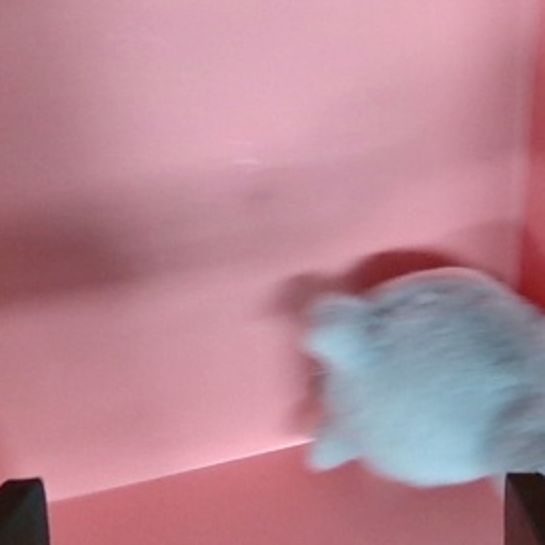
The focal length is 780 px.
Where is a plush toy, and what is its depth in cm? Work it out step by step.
Position in the image: (450, 378)
Endpoints: (439, 484), (478, 272)
Apparent span = sqrt((478 - 439)^2 + (484 - 272)^2) = 216 px
Real span: about 7.7 cm
Distance from the camera = focal length * real span / apparent span = 780 * 7.7 / 216 = 27.8 cm
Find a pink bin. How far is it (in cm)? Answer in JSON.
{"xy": [94, 34], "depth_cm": 24.0}
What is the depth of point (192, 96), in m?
0.257
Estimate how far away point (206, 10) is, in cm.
24.5
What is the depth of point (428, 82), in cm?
27.6
